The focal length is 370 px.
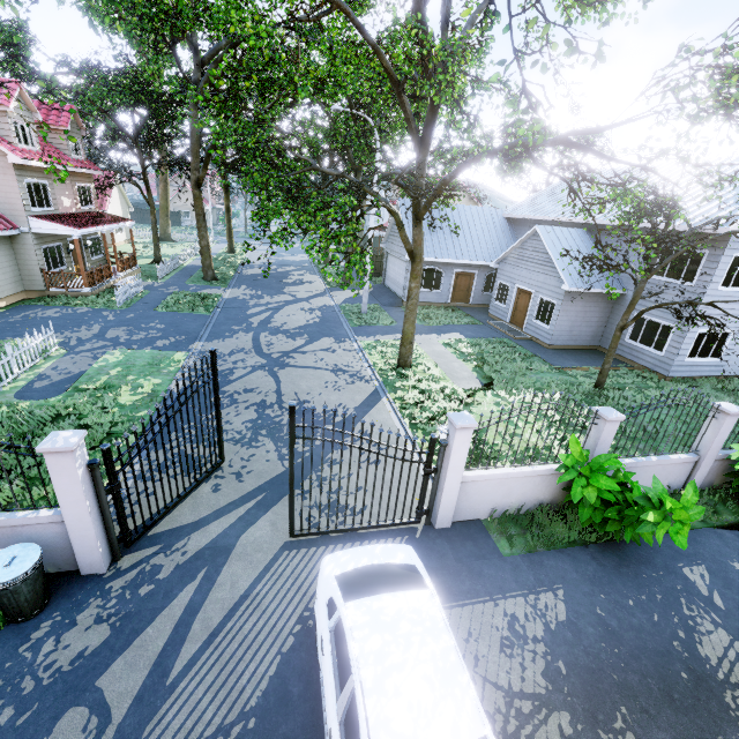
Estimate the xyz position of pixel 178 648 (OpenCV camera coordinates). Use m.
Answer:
(-2.69, 3.93, 5.20)

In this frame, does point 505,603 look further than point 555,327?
No

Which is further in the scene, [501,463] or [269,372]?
[269,372]

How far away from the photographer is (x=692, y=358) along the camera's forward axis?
51.5 feet

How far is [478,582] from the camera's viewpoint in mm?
6574

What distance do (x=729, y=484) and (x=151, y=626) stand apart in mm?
12698

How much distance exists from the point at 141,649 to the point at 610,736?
6331 mm

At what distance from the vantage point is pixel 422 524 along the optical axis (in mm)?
7676

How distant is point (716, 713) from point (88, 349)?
18.5m

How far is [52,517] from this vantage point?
18.4ft

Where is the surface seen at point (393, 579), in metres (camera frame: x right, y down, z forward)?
(0.34, 3.02, 5.33)

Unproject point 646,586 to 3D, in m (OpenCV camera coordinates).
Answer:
(5.10, 4.00, 6.82)

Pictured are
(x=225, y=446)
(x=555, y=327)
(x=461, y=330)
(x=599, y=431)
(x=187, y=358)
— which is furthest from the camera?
(x=461, y=330)

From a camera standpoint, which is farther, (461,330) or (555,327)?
(461,330)

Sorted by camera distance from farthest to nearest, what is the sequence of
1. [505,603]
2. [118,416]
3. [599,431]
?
[118,416] → [599,431] → [505,603]

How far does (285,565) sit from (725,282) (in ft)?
61.1

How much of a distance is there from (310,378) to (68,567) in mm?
8550

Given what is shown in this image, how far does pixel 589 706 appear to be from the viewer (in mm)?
5020

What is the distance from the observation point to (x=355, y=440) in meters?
10.2

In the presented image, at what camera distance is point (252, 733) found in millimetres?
4449

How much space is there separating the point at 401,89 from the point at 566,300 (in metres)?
12.0

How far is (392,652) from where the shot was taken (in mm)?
4059

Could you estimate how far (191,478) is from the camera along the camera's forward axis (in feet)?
27.3
